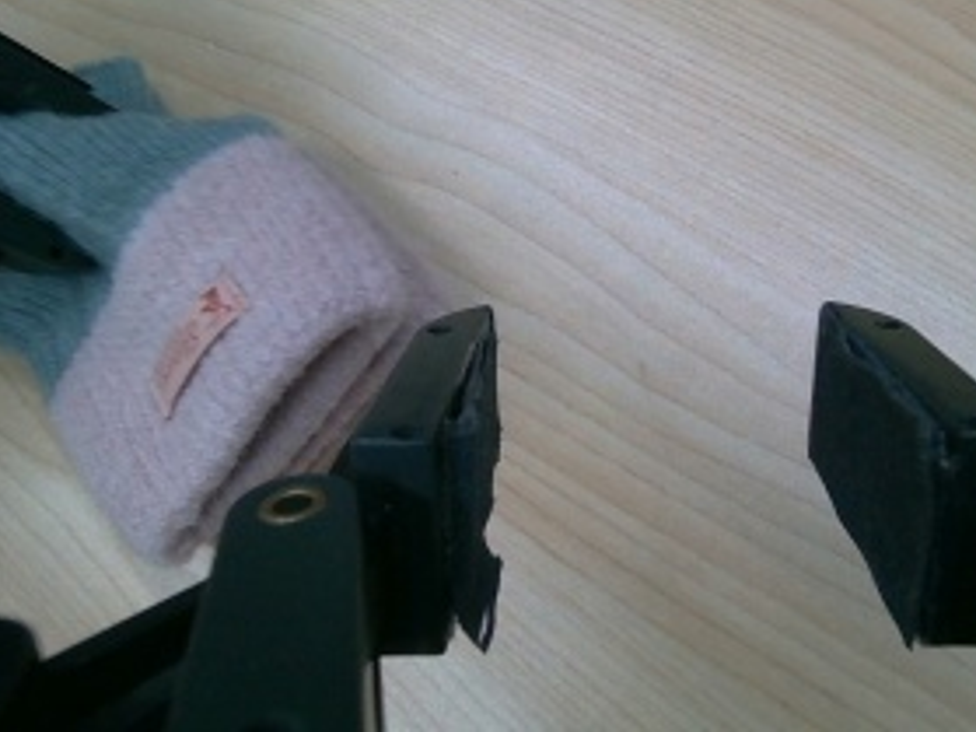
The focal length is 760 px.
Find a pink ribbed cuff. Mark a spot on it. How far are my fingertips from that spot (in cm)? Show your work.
Where the fingertips would meet: pixel (653, 355), depth ≈ 11.2 cm
Pink ribbed cuff: pixel (257, 229), depth ≈ 16.0 cm
Forward = object depth - fingertip depth = 16.0 - 11.2 = 4.8 cm
Right of the fingertips ≈ -8.0 cm
Down from the fingertips ≈ -2.4 cm
Straight-line distance = √(forward² + right² + down²) = √(4.8² + (-8.0)² + (-2.4)²) = 9.6 cm
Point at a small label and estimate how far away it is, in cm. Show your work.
Location: (222, 302)
Edges: (154, 398), (236, 284)
Size in pixels = √((236 - 154)² + (398 - 284)²) = 140 px
Actual size ≈ 2.9 cm
Depth = focal length · actual size / size in pixels = 760 · 2.9 / 140 = 15.7 cm
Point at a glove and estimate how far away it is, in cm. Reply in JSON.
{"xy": [211, 351], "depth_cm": 15.3}
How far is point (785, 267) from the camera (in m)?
0.192
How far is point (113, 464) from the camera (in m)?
0.159
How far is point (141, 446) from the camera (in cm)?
15.6
